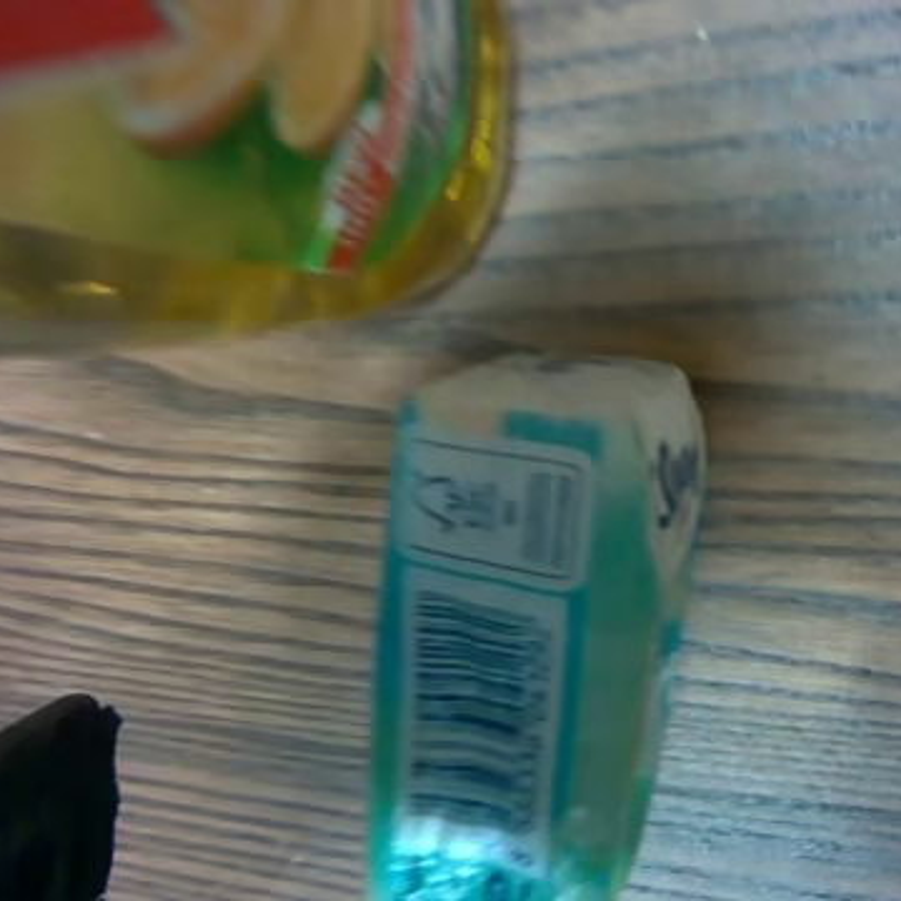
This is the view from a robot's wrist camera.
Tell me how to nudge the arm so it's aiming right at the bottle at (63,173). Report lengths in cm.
left 2.7 centimeters and up 6.6 centimeters

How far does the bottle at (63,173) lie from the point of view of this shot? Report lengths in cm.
4.6 centimeters

